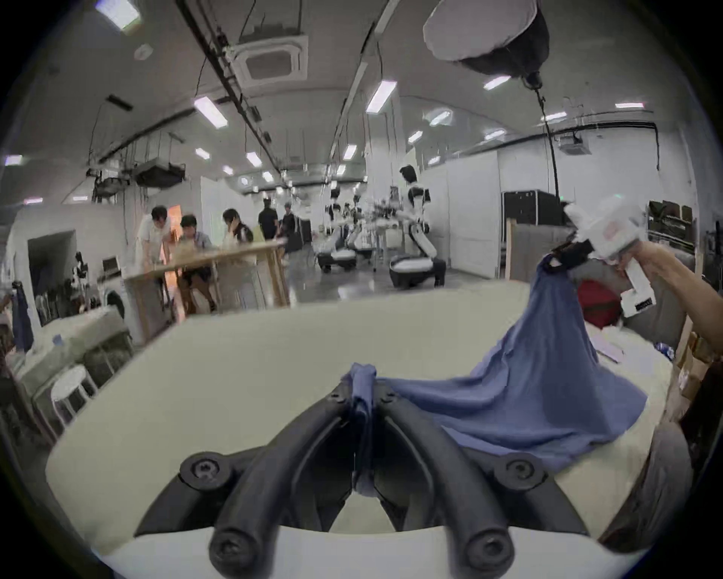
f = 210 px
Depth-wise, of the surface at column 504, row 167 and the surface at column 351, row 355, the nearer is the surface at column 351, row 355.
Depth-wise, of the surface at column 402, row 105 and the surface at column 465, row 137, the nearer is the surface at column 402, row 105.
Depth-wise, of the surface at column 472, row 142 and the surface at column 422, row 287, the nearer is the surface at column 422, row 287.
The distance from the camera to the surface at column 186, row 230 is 1.89 meters.
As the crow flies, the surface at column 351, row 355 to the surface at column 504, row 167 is 8.30 meters.
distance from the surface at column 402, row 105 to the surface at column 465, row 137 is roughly 2.96 meters
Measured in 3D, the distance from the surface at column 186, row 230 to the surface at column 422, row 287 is 2.98 meters.
